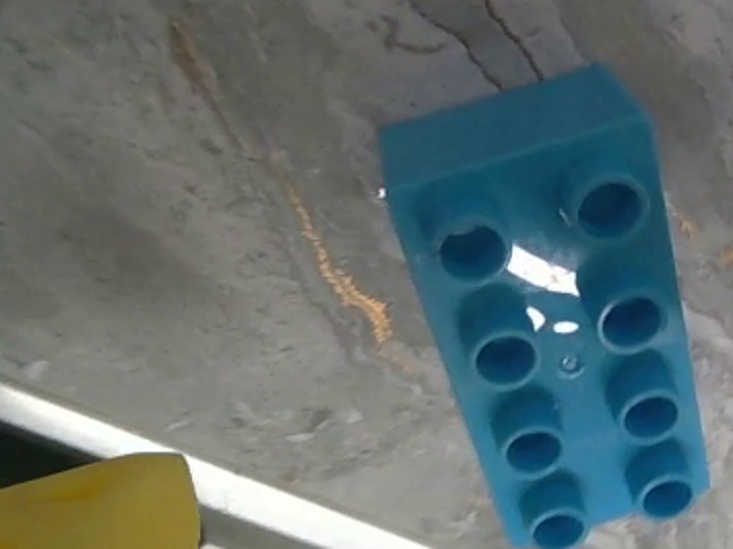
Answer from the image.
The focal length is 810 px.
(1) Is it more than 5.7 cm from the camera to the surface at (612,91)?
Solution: Yes.
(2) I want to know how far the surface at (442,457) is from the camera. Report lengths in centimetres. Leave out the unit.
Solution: 13.8
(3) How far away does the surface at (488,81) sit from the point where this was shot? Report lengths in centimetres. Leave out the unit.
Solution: 10.3
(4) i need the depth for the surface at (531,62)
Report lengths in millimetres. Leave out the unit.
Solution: 102
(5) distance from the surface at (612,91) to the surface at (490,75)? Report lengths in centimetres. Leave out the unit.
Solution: 1.7
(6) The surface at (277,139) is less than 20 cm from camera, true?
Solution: Yes.
